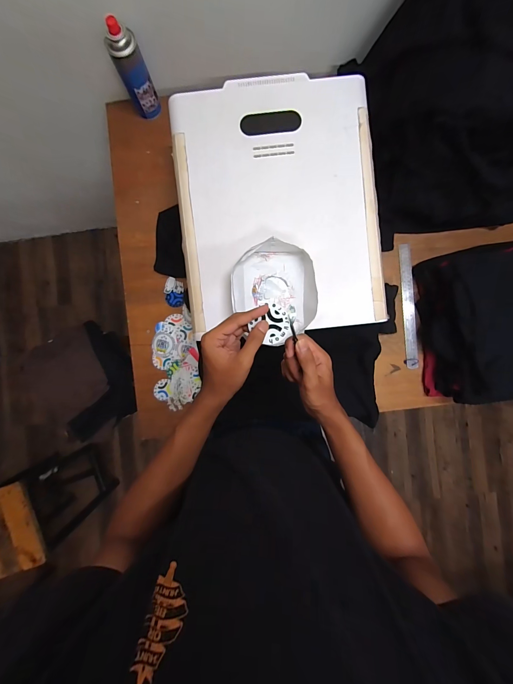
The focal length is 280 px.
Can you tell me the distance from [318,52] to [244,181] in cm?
52.7

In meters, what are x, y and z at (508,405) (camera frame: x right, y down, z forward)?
(1.374, 0.347, 1.511)

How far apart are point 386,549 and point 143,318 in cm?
68.1

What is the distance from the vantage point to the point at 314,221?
56.0cm

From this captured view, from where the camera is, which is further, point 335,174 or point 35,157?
point 35,157

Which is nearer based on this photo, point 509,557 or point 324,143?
point 324,143

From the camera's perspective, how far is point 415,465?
1.529 meters

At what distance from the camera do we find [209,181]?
57.1 cm

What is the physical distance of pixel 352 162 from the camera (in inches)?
22.13

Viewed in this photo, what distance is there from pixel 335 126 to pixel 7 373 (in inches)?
74.60

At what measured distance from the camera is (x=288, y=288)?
564 millimetres

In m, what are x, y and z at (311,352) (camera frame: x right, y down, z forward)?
(0.079, 0.014, 0.397)

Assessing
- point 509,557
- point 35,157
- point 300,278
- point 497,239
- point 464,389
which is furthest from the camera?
point 509,557

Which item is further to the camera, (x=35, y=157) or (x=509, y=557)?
(x=509, y=557)

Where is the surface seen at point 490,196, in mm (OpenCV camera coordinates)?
(513, -318, 608)

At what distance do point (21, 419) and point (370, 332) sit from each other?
1775 millimetres

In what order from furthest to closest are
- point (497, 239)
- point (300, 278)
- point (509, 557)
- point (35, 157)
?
1. point (509, 557)
2. point (35, 157)
3. point (497, 239)
4. point (300, 278)

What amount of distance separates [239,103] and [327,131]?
0.187 m

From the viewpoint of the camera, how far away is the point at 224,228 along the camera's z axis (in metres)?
0.569

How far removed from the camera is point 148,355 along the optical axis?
0.731 meters

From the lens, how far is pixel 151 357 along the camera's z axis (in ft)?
2.403

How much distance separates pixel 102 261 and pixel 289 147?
135.8 centimetres

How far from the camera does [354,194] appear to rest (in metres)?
0.563
